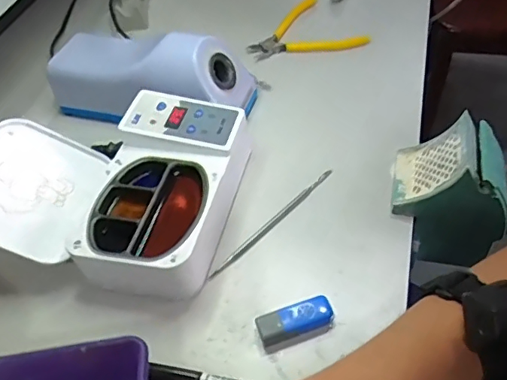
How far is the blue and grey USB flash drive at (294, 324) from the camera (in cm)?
42.8
